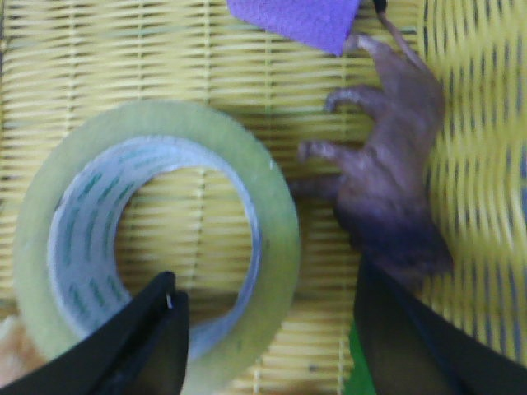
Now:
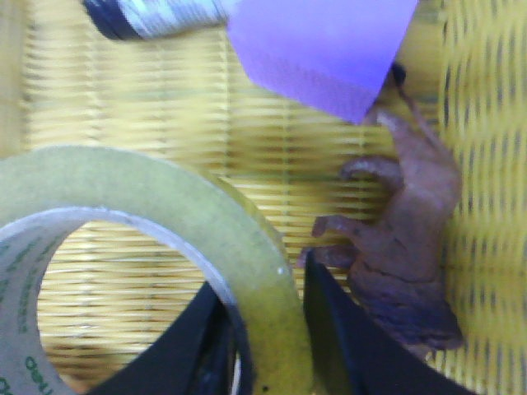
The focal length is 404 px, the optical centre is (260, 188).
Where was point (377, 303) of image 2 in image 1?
[362, 225]
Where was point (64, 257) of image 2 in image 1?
hidden
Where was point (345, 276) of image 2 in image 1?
[331, 209]
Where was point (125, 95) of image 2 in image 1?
[102, 31]
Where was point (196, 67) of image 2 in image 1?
[175, 1]
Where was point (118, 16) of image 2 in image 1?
out of view
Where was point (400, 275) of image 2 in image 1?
[384, 195]
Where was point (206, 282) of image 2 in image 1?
on the gripper
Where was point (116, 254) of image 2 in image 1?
hidden
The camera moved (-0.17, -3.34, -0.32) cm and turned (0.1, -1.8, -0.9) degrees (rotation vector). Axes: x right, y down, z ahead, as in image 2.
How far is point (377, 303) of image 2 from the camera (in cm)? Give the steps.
Match in image 1: (362, 225)
Lens distortion: small
Without the rotation = (362, 225) rotated by (-0.1, 1.8, 0.9) degrees = (375, 228)
Parallax in y = 228 - 303 = -75 px
Pixels from centre = 228 - 188 = 40 px
Depth = (focal length * move down - pixels from centre * move ahead) / parallax = (404 * (-3.34) - 40 * (-0.32)) / (-75) = (-1349.36 - (-12.8)) / (-75) = -1336.56 / (-75) = 17.8 cm
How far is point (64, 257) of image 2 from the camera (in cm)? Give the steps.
Match in image 1: hidden, so can't triangulate
Estimated depth ≈ 21.8 cm
